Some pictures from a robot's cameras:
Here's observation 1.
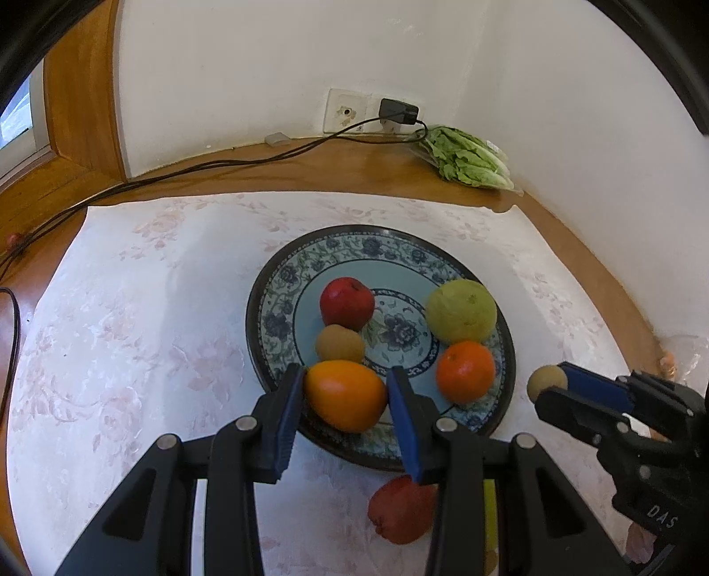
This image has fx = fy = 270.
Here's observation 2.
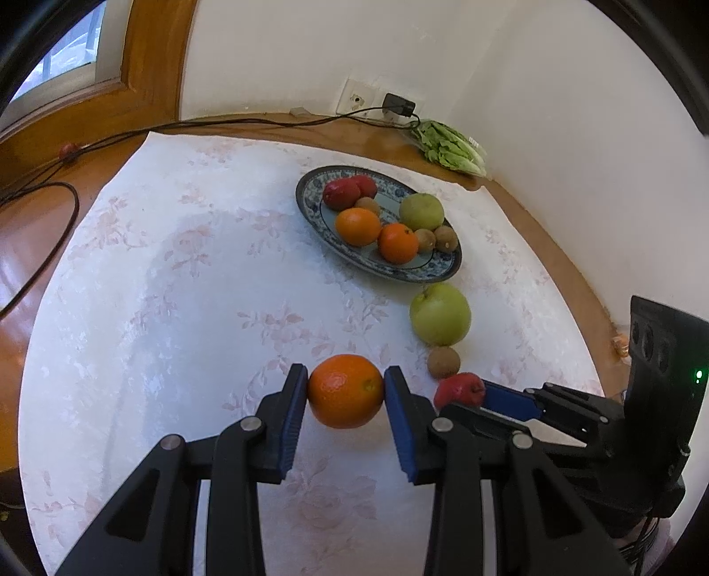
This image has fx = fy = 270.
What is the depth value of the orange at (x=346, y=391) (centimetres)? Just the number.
10.9

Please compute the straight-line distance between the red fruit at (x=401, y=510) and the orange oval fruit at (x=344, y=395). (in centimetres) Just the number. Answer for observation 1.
5.7

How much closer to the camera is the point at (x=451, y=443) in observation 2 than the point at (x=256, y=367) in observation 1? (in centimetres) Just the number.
5.3

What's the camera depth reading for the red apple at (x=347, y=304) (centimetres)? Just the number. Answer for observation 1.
14.6

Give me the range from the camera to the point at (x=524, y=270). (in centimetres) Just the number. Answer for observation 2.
33.5

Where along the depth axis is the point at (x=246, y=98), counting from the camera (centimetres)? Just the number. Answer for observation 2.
36.1

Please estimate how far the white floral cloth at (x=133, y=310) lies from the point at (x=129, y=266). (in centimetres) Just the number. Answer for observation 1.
5.0

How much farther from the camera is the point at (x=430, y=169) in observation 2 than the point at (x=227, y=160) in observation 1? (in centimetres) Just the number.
16.2

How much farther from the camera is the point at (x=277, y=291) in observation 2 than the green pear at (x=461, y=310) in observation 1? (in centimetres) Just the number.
3.4

